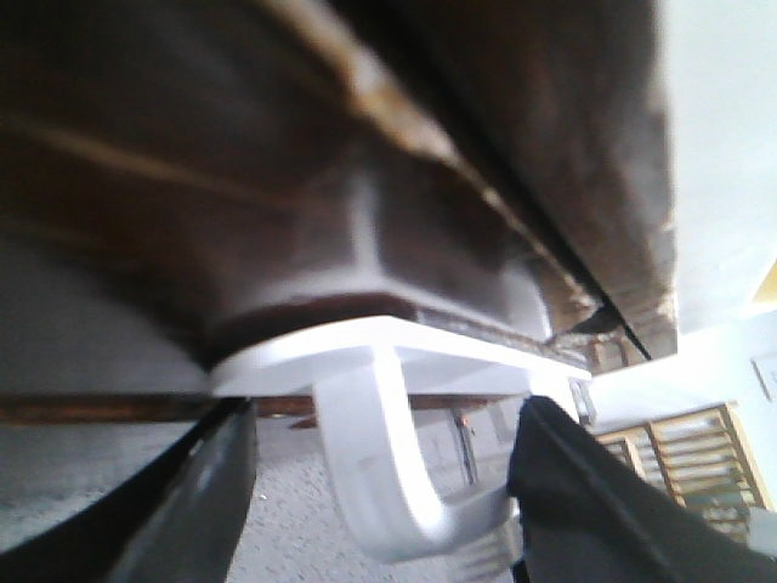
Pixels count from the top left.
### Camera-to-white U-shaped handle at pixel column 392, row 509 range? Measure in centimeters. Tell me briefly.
Roughly 9.3 cm from the viewpoint.

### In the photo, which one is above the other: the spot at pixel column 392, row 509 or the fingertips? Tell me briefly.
In the photo, the fingertips are above the spot at pixel column 392, row 509.

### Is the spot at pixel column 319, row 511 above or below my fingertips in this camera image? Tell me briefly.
The spot at pixel column 319, row 511 appears below the fingertips in the camera image.

